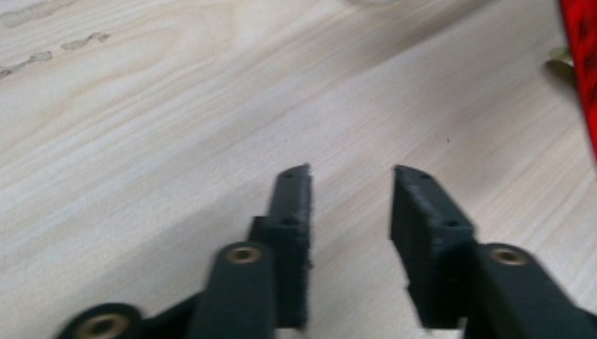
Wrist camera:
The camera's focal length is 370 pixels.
Compare the spot at [460, 111] with the spot at [402, 287]: which one is closer to the camera? Return JSON. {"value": "spot at [402, 287]"}
Compare the spot at [330, 263] with the spot at [543, 203]: which one is closer to the camera? Return JSON. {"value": "spot at [330, 263]"}
Compare the spot at [572, 145] with the spot at [269, 152]: which one is closer to the camera? Return JSON. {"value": "spot at [269, 152]"}
Estimate the camera's range to the spot at [223, 43]. Answer in centimeters. Return JSON. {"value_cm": 17.4}
